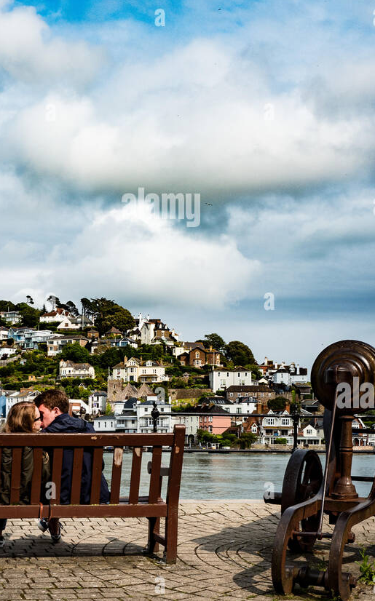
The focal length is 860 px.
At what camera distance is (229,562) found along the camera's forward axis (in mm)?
7034

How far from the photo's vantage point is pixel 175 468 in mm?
6815

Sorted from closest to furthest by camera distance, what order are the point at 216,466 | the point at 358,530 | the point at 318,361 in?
the point at 318,361
the point at 358,530
the point at 216,466

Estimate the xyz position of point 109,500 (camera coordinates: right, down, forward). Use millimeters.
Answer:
(-613, 1565, 6876)

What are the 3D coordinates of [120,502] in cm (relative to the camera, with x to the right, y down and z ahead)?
(-53, 158, 689)

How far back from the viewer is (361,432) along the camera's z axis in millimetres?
7275

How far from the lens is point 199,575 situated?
6478mm

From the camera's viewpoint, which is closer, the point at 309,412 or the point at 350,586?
the point at 350,586

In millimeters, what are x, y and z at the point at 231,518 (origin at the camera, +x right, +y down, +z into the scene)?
(470, 2361, 9569)

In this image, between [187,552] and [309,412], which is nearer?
[187,552]

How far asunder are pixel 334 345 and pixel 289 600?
2037 millimetres

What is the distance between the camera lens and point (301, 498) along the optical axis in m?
7.22

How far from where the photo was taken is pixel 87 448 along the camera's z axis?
21.8 feet

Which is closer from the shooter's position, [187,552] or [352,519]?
[352,519]

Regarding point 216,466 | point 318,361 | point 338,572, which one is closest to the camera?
point 338,572

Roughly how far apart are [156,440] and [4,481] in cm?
122

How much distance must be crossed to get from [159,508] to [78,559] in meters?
0.81

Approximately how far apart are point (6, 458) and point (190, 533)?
2299 millimetres

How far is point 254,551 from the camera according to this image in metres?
7.52

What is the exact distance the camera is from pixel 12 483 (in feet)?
21.3

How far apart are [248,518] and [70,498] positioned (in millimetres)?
3266

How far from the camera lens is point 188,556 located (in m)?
7.26

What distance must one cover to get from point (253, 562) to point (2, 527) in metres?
2.13
